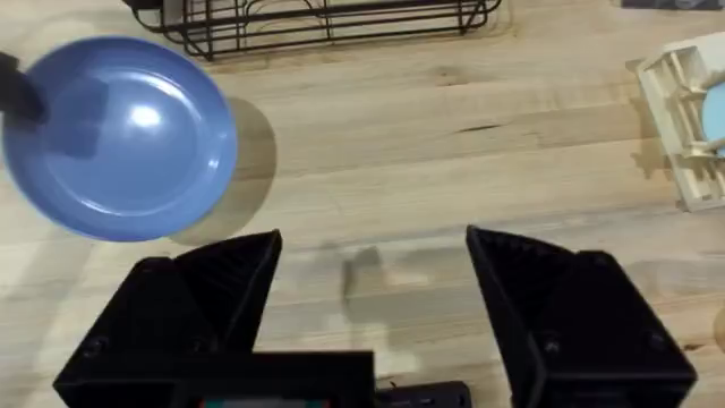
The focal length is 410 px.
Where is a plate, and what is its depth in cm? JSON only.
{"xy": [119, 135], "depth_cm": 36.2}
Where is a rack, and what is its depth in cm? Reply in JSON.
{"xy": [329, 23], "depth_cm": 52.2}
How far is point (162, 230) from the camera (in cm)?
36.5
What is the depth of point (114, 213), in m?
0.361
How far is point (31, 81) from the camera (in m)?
0.318
